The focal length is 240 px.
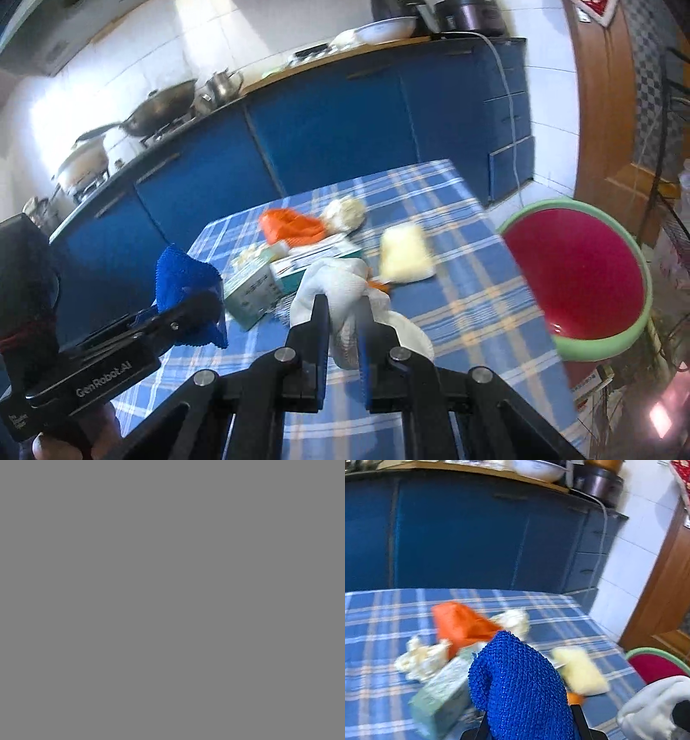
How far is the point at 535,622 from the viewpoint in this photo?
0.41 meters

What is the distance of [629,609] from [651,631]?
205mm

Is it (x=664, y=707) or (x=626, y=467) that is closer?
(x=664, y=707)

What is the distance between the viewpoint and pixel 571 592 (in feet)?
4.27

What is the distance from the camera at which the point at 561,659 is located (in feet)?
1.02

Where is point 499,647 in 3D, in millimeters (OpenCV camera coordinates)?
(-7, 20, 98)

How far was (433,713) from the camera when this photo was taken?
0.532ft

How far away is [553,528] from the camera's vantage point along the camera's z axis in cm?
94.2

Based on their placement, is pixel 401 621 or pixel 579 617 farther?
pixel 579 617

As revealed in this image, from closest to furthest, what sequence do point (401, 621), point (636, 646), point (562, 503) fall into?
point (401, 621), point (562, 503), point (636, 646)

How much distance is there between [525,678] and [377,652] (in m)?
0.27

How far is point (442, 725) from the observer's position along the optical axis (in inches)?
7.13

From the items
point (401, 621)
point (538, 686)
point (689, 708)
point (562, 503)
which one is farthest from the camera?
point (562, 503)

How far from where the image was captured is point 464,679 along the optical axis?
199 millimetres

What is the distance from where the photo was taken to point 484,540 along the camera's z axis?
748mm

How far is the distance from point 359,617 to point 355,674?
5.17 inches

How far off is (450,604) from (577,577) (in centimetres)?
108.5

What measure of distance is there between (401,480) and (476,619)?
44.6 cm

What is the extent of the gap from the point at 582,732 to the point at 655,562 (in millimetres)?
1386

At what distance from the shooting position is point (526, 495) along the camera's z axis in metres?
0.77

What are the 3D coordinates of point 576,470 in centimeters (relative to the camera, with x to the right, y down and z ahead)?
(29.9, -72.8, 114.3)

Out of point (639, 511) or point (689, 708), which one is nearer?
point (689, 708)

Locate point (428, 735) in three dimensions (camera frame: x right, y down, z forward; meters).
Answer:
(-0.084, 0.117, 0.179)
